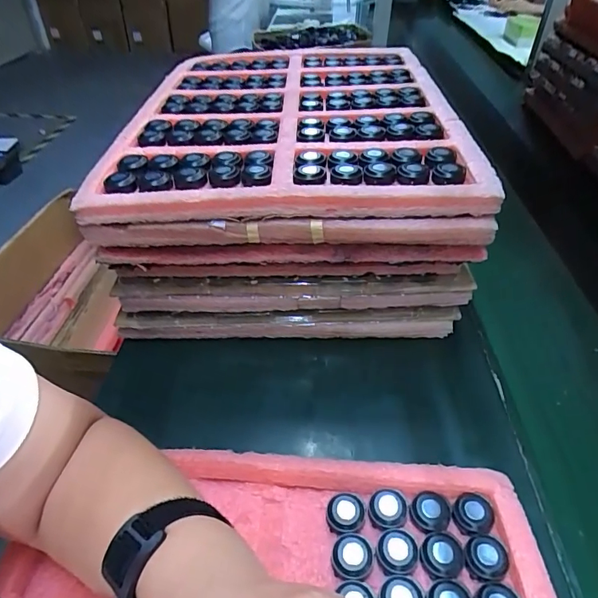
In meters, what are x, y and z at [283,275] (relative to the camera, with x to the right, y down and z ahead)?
(-0.016, -0.024, 0.461)

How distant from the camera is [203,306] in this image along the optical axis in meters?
0.476

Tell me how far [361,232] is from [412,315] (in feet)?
0.473

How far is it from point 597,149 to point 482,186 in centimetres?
66.9

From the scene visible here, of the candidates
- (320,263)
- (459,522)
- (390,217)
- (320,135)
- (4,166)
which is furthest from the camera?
(4,166)

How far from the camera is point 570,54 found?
1.088 metres

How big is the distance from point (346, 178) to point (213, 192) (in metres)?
0.118

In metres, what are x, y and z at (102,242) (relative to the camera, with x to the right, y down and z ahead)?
(-0.185, -0.053, 0.418)

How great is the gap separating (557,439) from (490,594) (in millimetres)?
192

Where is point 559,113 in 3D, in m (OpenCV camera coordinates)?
(0.594, -0.422, 1.015)

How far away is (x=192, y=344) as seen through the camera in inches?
20.24

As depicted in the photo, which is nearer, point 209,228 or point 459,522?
point 459,522

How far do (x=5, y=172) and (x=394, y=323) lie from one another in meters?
2.601

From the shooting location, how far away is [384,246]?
415mm

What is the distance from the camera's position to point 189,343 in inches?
20.28

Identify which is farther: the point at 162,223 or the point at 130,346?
the point at 130,346

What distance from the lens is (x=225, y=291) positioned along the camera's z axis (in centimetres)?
46.6

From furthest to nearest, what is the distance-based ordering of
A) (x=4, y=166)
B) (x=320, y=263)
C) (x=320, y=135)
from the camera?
(x=4, y=166) > (x=320, y=135) > (x=320, y=263)

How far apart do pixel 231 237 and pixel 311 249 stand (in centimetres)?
7.6

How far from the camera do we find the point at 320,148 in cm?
44.8

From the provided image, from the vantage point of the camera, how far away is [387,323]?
1.605ft

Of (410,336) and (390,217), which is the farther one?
(410,336)

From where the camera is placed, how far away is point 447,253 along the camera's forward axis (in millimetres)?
417
